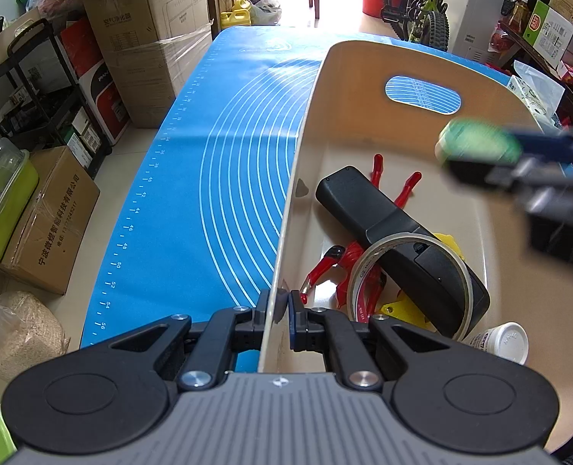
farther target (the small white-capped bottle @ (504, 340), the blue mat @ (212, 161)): the blue mat
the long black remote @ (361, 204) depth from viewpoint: 0.219 m
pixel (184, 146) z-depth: 0.297 m
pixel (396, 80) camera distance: 0.365 m
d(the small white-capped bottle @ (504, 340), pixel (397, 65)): 0.240 m
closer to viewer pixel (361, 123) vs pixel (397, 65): pixel (397, 65)
